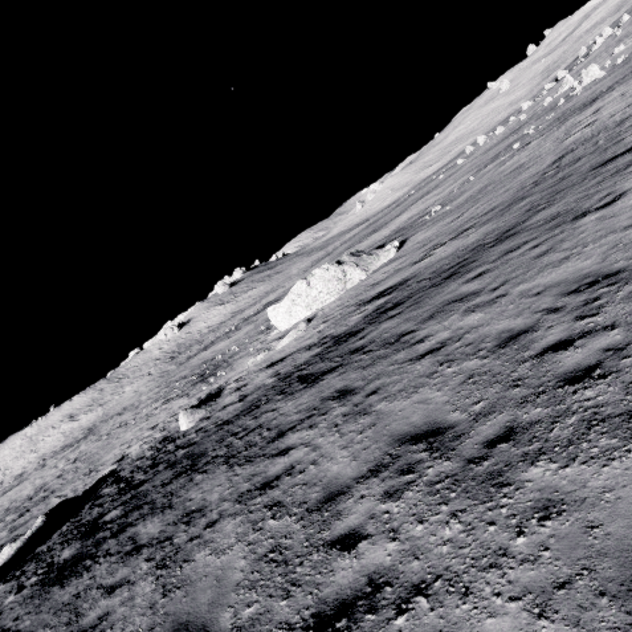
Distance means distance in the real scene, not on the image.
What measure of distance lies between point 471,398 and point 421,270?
12009 mm

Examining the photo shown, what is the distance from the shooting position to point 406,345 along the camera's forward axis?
10581 mm

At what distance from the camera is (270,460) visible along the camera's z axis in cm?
924

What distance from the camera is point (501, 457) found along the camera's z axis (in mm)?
4797

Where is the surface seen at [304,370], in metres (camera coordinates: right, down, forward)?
(-0.40, 1.97, 15.10)

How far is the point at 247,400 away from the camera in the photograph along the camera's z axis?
1640 cm

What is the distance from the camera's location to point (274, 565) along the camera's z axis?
5717 millimetres

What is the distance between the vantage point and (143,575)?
791 centimetres

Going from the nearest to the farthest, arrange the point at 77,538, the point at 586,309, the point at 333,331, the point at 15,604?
the point at 586,309 → the point at 15,604 → the point at 77,538 → the point at 333,331

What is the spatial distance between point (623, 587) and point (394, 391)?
5.69 metres

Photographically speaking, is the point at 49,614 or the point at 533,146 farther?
the point at 533,146

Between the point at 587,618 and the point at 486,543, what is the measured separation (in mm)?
1105

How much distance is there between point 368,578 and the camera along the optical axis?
175 inches

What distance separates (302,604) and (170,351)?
77712 mm

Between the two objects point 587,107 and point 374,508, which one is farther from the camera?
point 587,107

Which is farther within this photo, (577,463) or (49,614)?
(49,614)

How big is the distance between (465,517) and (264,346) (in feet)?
76.4

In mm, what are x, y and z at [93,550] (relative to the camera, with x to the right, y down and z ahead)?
(-5851, 6206, 11166)

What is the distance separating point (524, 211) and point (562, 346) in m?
10.8

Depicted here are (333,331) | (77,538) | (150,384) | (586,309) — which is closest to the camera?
(586,309)

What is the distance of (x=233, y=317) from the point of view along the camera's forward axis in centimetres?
7381

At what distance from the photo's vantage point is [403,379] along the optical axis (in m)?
8.72

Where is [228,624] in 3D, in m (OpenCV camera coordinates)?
(-1.08, 3.86, 5.16)
